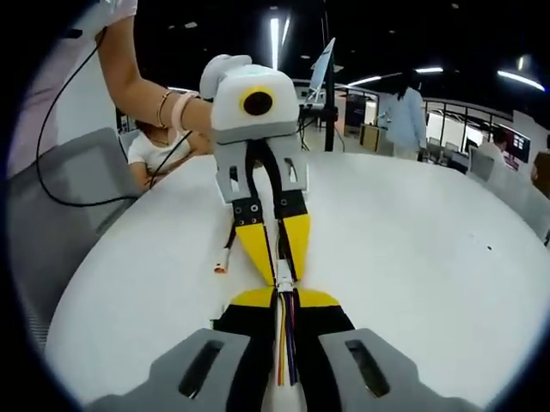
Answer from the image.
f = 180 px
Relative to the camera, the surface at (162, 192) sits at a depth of 0.29 m.
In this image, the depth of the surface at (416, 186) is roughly 0.33 m.
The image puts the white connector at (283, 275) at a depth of 0.13 m.
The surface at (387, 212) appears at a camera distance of 0.23 m.
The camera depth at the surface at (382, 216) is 0.22 m.
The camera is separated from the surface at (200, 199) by 0.26 m.
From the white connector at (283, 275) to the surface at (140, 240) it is 0.18 m.
